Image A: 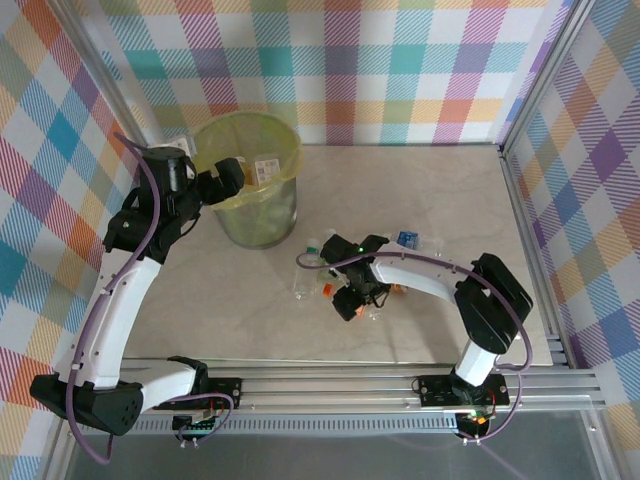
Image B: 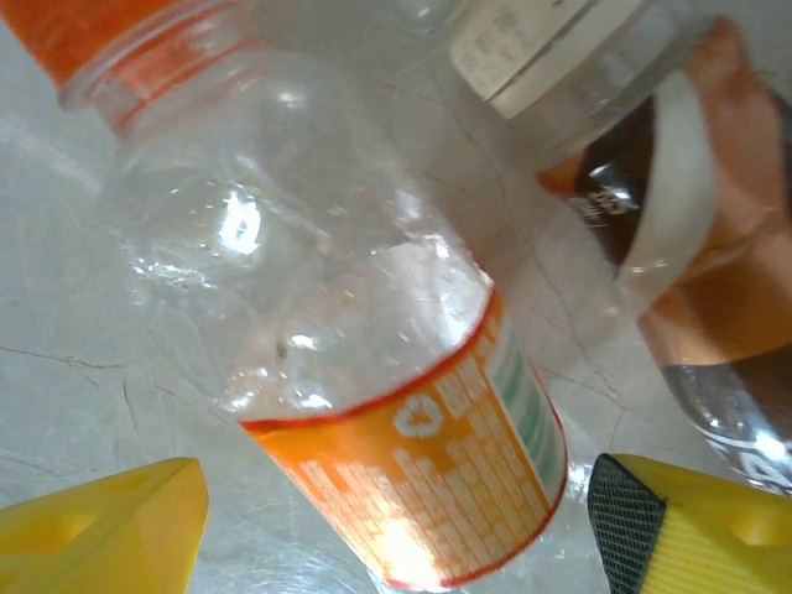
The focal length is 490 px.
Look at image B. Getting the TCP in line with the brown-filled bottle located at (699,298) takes 2.0 inches to the right and 1.4 inches up.
